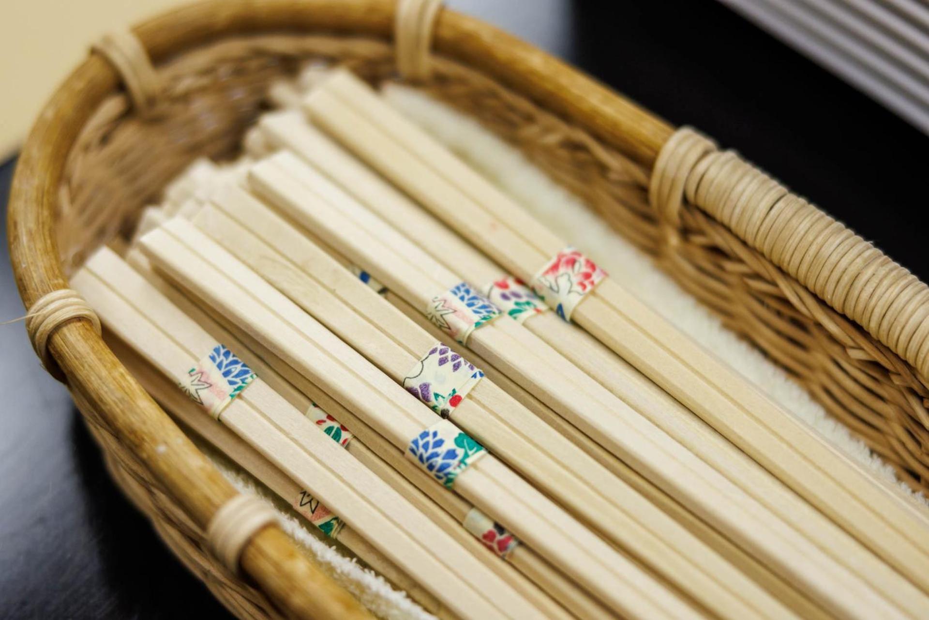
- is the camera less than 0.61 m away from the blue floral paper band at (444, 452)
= Yes
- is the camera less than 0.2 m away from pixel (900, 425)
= No
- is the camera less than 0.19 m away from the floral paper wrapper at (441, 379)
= No
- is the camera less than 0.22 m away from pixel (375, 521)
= No
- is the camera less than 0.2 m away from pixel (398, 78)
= No
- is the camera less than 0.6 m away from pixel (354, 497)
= Yes
